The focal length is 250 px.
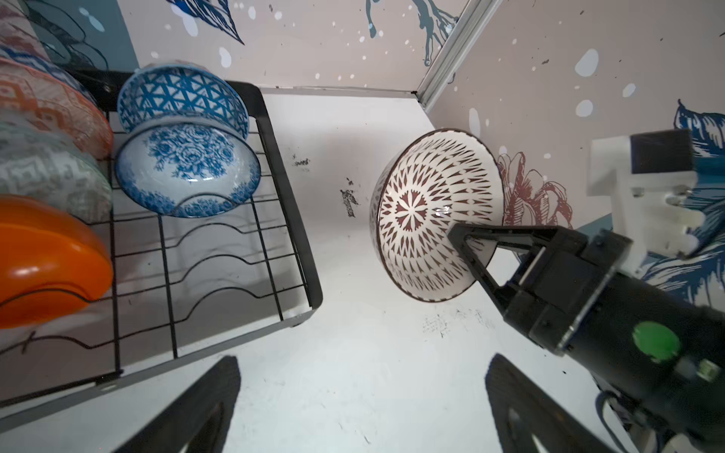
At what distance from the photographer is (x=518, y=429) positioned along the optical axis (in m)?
0.078

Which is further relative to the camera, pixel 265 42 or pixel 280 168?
pixel 265 42

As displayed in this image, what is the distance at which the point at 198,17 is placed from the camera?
355 mm

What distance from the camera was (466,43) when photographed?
54.7 centimetres

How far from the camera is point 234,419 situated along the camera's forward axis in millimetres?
231

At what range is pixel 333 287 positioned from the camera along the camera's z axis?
322 mm

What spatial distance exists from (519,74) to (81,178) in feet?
2.125

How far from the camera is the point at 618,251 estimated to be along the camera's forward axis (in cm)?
12.3

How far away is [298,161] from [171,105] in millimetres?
171

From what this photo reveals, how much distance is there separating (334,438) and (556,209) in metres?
0.498

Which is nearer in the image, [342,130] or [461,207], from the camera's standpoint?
[461,207]

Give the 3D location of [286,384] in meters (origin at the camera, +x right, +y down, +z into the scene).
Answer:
(-0.076, 0.154, 0.258)

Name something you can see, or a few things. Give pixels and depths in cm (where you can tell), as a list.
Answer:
- white lattice bowl [431,211]: 22.7 cm
- dish rack [275,157]

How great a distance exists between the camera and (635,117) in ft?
1.190

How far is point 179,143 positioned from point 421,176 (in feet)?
0.821

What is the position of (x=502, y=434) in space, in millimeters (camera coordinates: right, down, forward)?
(47, 66, 84)

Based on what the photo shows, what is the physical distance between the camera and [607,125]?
389mm

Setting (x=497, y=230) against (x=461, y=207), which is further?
(x=461, y=207)
